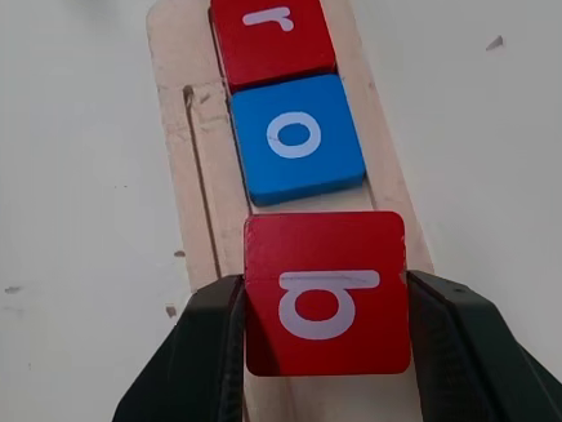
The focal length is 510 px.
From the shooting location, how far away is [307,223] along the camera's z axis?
0.10 meters

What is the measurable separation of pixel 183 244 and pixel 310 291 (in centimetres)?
4.7

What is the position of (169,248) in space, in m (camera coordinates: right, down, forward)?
(-0.030, 0.010, 0.137)

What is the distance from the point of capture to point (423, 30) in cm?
15.6

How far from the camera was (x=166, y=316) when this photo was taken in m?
0.13

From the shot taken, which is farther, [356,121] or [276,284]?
[356,121]

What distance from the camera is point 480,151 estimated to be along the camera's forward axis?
14.5 centimetres

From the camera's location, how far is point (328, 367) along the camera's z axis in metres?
0.10

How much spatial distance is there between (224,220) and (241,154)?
1.8 centimetres

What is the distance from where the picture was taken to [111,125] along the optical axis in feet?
0.48

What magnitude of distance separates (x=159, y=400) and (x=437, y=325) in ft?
0.15

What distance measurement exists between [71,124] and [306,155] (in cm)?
7.0

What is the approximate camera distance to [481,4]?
0.522ft

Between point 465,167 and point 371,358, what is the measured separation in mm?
71

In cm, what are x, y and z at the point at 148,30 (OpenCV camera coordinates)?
(-3.8, -5.2, 15.1)

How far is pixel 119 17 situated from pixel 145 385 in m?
0.13

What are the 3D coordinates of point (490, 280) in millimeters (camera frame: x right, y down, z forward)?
(55, 18, 133)

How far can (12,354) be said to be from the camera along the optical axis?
0.423ft

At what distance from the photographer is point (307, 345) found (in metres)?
0.10

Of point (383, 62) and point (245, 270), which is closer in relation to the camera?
point (245, 270)
